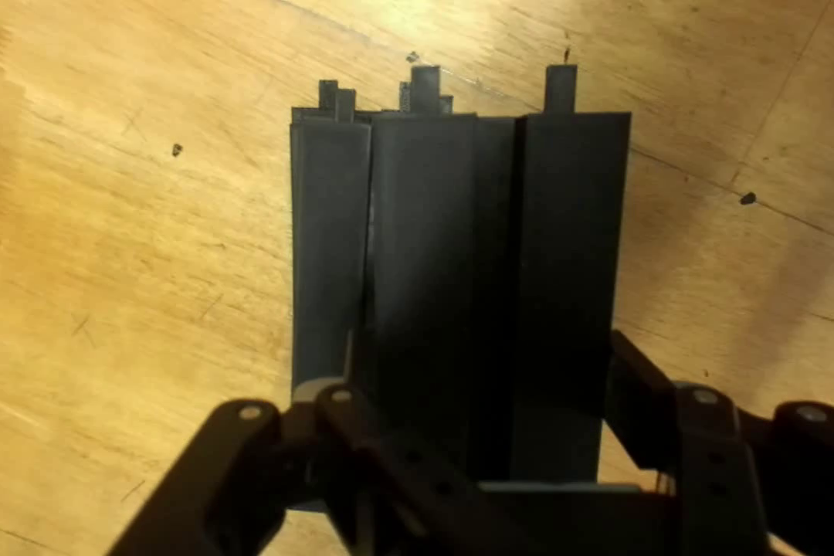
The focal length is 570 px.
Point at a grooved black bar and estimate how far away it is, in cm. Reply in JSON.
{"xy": [574, 141], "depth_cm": 13.6}
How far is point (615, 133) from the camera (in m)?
0.136
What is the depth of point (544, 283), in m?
0.144
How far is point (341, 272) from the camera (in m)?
0.155
